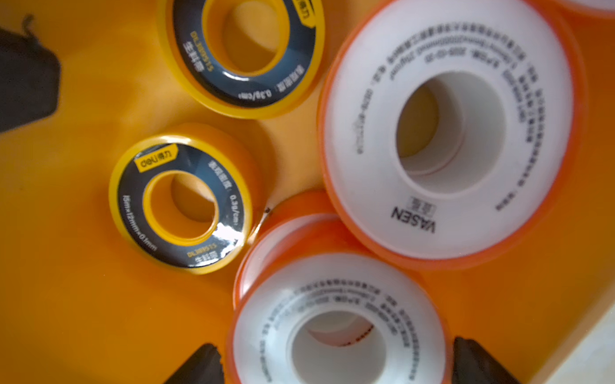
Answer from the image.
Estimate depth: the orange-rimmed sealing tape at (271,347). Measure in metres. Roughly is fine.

Maybe 0.10m.

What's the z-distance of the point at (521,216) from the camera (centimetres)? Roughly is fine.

The depth is 8cm.

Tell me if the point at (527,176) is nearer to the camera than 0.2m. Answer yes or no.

yes

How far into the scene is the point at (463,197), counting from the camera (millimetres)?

It's about 82mm away.

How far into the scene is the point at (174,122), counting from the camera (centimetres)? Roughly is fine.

Approximately 13cm.

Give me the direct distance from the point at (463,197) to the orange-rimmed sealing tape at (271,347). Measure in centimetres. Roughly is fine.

approx 7cm

